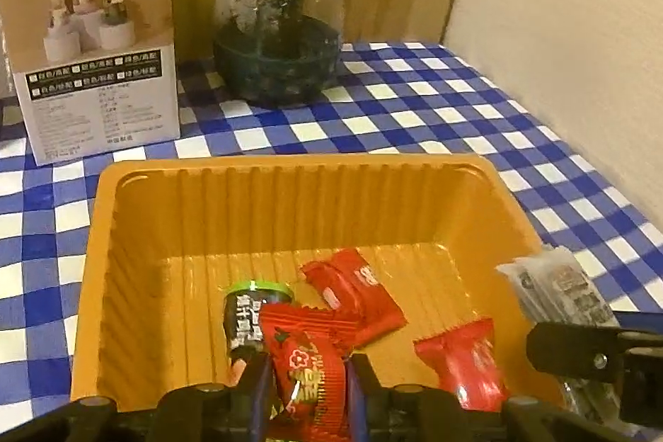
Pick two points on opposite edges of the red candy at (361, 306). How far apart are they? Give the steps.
Real size ~ 5.9 cm
Edge pixels: (328, 259), (382, 334)
Size in pixels = sqrt((382 - 328)**2 + (334 - 259)**2) = 92 px
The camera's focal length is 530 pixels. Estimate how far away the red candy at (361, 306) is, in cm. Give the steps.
Depth = focal length * real size / size in pixels = 530 * 5.9 / 92 = 34.0 cm
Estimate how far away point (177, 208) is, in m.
0.338
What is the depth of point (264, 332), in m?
0.159
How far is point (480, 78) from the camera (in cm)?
61.7
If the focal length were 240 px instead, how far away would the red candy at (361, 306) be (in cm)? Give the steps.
Depth = focal length * real size / size in pixels = 240 * 5.9 / 92 = 15.4 cm
